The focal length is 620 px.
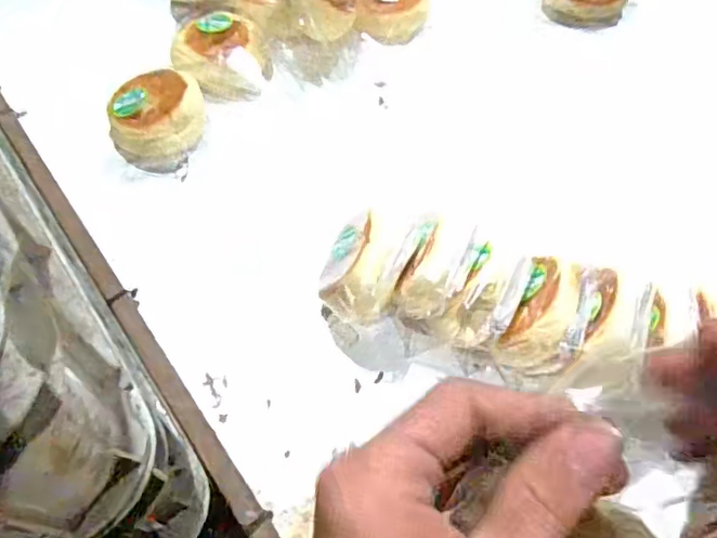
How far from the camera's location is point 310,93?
0.610 metres

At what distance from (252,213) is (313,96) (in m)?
0.139

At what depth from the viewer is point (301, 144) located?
596mm

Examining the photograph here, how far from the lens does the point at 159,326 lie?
494 millimetres

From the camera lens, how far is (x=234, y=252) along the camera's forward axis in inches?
21.38

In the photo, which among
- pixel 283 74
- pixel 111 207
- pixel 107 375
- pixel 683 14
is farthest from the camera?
pixel 683 14

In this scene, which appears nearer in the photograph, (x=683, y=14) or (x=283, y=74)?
(x=283, y=74)

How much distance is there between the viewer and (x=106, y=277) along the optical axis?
0.510m

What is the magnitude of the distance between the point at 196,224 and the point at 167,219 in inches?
1.03

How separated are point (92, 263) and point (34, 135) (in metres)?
0.170

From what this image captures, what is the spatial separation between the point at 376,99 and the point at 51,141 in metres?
0.313

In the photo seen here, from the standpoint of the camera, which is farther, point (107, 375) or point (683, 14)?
point (683, 14)

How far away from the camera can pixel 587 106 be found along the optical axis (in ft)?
2.018

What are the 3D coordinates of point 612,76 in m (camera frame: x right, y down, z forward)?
(0.254, -0.193, 0.633)

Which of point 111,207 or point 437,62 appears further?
point 437,62

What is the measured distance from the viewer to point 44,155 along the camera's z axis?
0.572 metres

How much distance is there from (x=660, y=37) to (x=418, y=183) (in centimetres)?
31.5

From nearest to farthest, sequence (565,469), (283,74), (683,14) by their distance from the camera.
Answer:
(565,469)
(283,74)
(683,14)

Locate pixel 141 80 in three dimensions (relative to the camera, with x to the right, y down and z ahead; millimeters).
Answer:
(-198, -172, 562)

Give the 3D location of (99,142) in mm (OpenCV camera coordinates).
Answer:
(-245, -120, 579)

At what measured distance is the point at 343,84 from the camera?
61.5 centimetres

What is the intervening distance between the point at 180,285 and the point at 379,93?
27.0 centimetres

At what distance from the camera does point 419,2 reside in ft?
2.136
